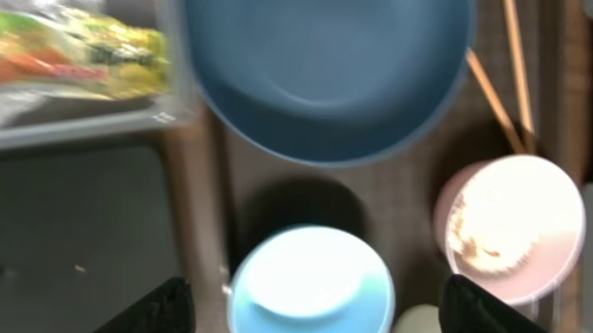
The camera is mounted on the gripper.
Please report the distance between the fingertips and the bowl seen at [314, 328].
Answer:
10 in in a straight line.
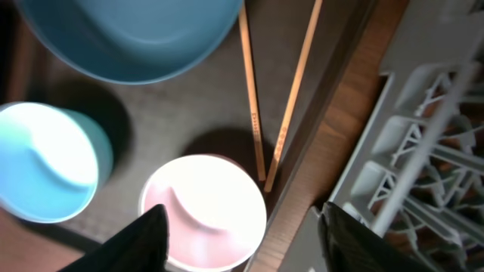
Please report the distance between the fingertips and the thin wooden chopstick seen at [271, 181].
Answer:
7 in in a straight line.
